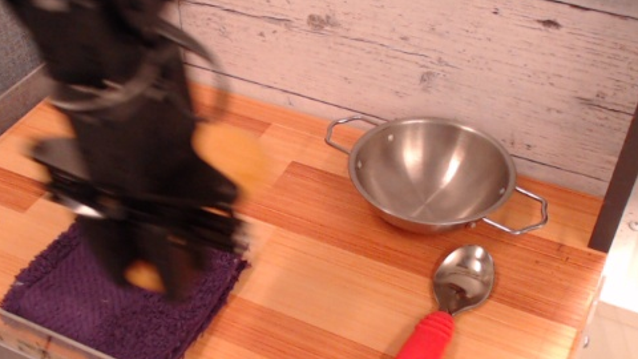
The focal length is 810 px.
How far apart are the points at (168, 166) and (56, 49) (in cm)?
6.5
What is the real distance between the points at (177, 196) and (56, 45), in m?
0.069
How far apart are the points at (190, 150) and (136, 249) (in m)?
0.066
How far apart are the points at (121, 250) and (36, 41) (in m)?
0.110
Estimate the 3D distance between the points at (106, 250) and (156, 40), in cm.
9.5
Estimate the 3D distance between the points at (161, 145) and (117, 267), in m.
0.069
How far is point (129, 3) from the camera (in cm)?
26.3
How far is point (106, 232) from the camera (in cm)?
34.3
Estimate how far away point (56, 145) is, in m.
0.336
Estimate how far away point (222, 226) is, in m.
0.316
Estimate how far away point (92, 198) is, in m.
0.335
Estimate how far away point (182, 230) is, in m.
0.321
